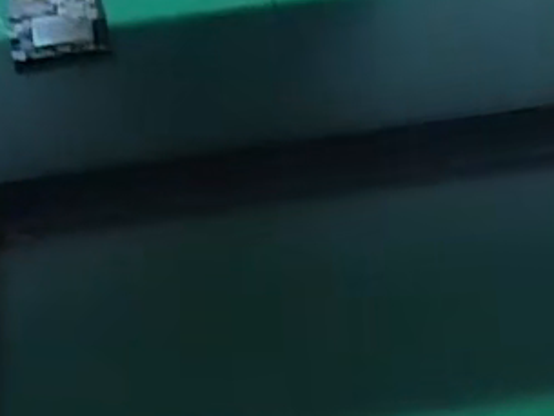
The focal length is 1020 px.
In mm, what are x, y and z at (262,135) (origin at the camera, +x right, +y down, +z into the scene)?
(-11, -51, 725)

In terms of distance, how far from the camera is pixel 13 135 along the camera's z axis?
64.6cm

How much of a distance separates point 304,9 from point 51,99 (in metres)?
0.191

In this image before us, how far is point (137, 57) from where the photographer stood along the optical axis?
683mm

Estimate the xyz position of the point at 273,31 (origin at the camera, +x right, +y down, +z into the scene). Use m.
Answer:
(-0.003, -0.123, 0.725)

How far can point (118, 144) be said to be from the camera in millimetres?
677

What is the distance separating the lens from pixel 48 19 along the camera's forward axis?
697 mm

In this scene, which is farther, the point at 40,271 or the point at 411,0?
the point at 411,0

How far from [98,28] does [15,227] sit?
0.613 feet

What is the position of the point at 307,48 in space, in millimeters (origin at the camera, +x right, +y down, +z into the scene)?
(21, -113, 737)

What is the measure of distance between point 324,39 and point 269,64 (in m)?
0.048

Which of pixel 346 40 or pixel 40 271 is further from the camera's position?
pixel 346 40

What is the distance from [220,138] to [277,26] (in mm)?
90

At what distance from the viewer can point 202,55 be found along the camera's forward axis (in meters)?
0.704

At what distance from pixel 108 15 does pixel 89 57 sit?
43 millimetres

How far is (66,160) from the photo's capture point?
656mm

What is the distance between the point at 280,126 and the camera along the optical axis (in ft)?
2.401

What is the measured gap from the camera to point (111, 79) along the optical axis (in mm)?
673

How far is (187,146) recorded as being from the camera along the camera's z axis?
69.9 centimetres

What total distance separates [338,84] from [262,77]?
0.060m
